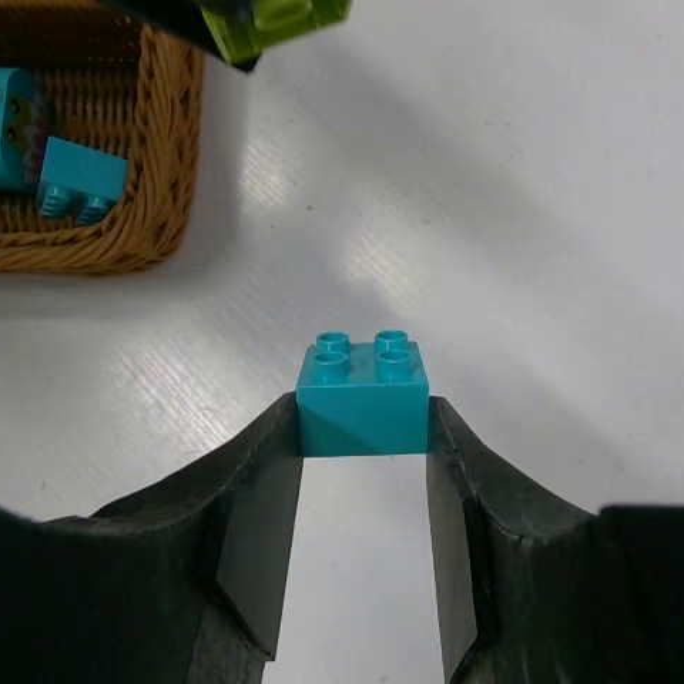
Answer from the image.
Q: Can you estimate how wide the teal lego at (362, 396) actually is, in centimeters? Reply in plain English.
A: For the teal lego at (362, 396), the width is 3.2 centimeters.
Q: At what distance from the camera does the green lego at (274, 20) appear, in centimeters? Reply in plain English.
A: The green lego at (274, 20) is at a depth of 12.5 centimeters.
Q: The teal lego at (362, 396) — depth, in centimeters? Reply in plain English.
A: The distance from the camera to the teal lego at (362, 396) is 13.5 centimeters.
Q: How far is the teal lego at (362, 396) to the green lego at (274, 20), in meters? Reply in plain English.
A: The actual distance between the teal lego at (362, 396) and the green lego at (274, 20) is close to 0.089 meters.
